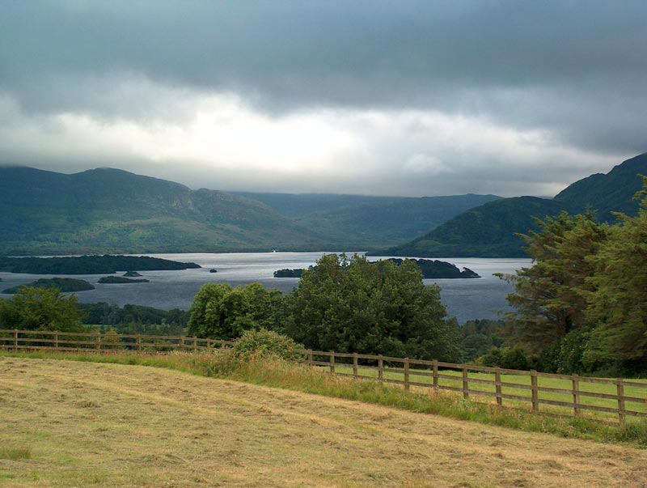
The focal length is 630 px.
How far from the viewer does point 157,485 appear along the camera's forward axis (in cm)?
984

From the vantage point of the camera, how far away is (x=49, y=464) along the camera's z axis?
10758mm

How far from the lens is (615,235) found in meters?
43.2

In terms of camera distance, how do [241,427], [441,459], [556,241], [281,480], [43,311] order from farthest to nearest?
[556,241]
[43,311]
[241,427]
[441,459]
[281,480]

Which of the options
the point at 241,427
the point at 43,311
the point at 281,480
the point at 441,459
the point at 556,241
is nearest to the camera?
the point at 281,480

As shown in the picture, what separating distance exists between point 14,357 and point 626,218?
3936cm

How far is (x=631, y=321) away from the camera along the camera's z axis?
38.3 meters

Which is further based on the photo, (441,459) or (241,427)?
(241,427)

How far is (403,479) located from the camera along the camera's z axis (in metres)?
10.8

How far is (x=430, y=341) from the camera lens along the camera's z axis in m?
50.3

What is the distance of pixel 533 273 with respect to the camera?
198 feet

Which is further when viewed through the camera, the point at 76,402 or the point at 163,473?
the point at 76,402

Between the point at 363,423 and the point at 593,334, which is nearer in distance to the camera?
the point at 363,423

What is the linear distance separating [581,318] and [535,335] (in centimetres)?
529

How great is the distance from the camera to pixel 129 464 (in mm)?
11070

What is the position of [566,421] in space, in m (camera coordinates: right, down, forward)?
(6.14, 4.48, 15.94)

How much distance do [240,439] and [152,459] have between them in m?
2.48

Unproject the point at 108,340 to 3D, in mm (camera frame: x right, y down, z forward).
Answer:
(-14351, 6432, 42156)

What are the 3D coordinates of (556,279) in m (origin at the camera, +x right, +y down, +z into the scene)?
(21.82, 3.34, 59.19)

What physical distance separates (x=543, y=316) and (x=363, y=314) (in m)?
26.1

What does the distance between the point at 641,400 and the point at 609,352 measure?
2660cm

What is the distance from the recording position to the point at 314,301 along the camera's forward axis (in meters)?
52.4

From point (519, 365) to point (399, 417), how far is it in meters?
45.6
